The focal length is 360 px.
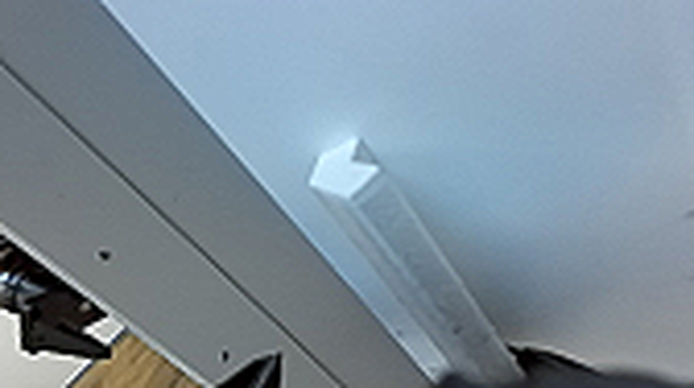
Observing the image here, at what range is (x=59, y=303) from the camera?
0.333 metres
